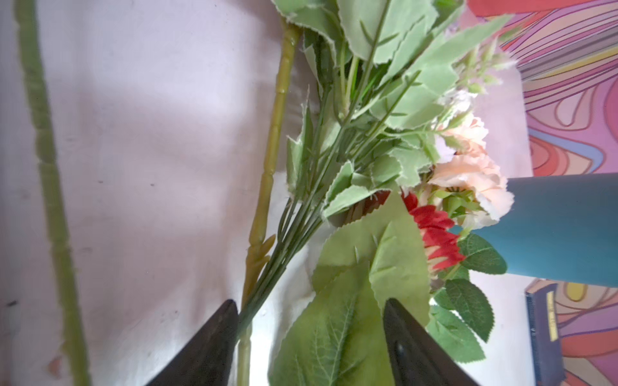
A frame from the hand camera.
The side-to-side move that centers the gripper on the green stem at (74, 344) is 9 cm left.
Relative to the jaws, the side-to-side position of the red daisy at (432, 220) is 7 cm right.
The fingertips would come level with the red daisy at (432, 220) after a forward move of 3 cm.
